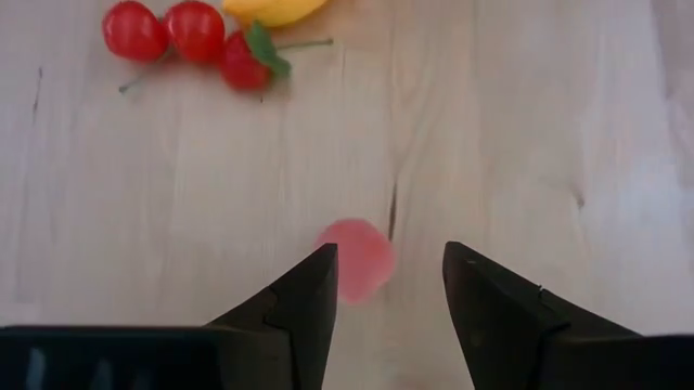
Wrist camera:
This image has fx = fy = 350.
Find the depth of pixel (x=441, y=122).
Approximately 16.6 centimetres
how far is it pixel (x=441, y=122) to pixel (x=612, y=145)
Approximately 8.6 centimetres
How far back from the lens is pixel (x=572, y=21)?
Approximately 18.2 centimetres
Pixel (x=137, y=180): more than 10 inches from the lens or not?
No
